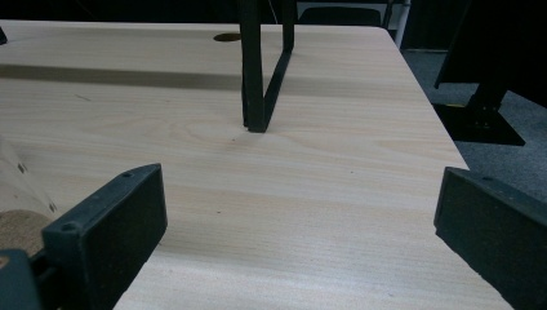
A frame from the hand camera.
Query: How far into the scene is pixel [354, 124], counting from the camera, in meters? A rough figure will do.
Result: 0.24 m
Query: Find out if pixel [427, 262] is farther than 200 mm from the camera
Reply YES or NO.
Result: NO
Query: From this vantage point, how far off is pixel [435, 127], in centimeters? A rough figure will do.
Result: 23 cm
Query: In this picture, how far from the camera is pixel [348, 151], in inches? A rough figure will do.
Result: 8 in
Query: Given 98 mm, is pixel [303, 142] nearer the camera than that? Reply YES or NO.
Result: NO
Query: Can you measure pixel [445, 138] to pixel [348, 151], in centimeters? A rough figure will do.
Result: 8 cm
